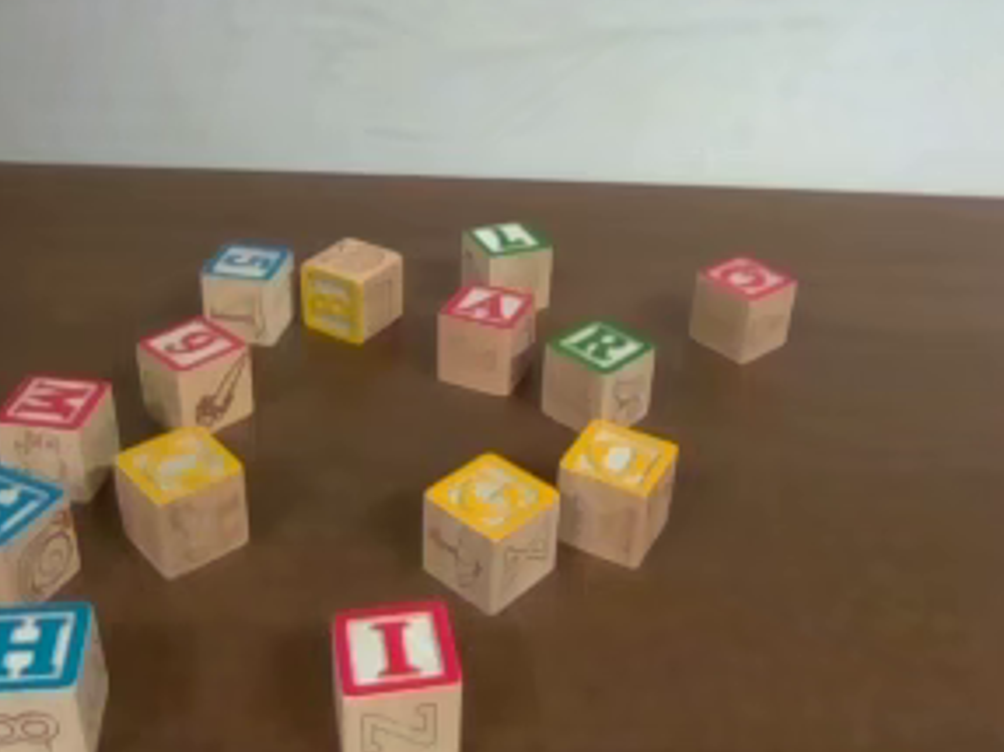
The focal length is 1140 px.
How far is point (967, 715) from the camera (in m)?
0.314
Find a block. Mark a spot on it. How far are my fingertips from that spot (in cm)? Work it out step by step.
Where the fingertips would meet: at (467, 732), depth ≈ 9.5 cm
Block: at (484, 330), depth ≈ 43.7 cm
Ahead = object depth - fingertip depth = 43.7 - 9.5 = 34.2 cm
Right of the fingertips ≈ 0.3 cm
Down from the fingertips ≈ -3.4 cm
Straight-line distance = √(ahead² + right² + down²) = √(34.2² + 0.3² + (-3.4)²) = 34.4 cm
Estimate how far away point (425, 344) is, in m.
0.473
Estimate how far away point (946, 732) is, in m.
0.309
